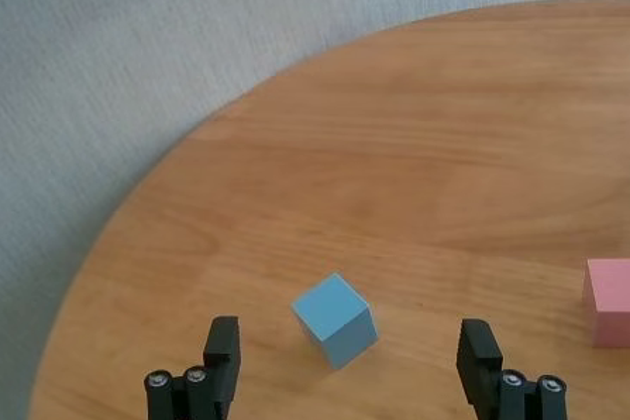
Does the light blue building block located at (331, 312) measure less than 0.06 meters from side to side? yes
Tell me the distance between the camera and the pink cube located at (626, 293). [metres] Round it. 0.25 meters
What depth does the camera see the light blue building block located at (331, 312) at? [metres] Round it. 0.28 meters
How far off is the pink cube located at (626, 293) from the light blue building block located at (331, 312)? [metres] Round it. 0.14 meters
